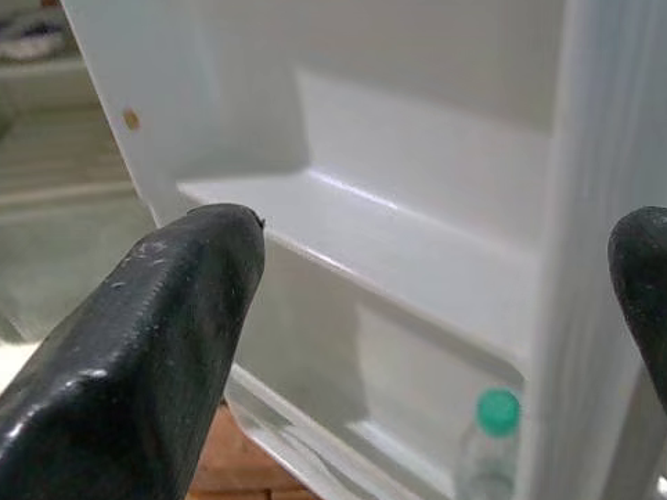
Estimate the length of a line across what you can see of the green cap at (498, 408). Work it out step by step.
Actual size: about 3.3 cm
Endpoints: (498, 388), (498, 436)
Size in the image = 436 - 388 = 48 px
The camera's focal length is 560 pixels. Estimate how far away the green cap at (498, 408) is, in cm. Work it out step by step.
Distance = focal length * actual size / size in the image = 560 * 3.3 / 48 = 38.5 cm
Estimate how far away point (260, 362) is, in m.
0.561
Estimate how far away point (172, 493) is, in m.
0.069
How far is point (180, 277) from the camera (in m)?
0.070
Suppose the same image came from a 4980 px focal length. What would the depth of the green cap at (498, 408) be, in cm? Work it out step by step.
Distance = focal length * actual size / size in the image = 4980 * 3.3 / 48 = 342.4 cm
